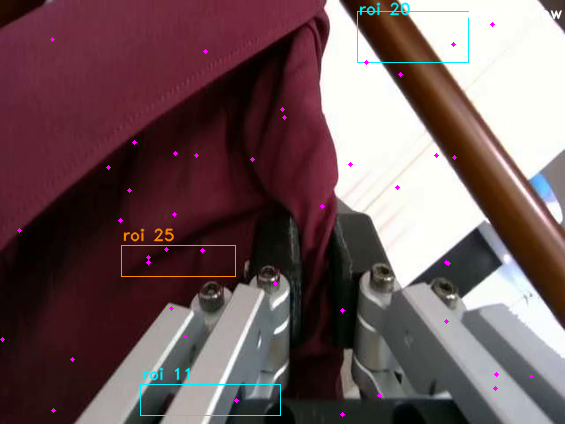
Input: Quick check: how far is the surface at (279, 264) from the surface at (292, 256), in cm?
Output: About 0.6 cm.
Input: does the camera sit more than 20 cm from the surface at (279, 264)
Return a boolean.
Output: False
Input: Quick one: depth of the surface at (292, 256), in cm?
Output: About 10.1 cm.
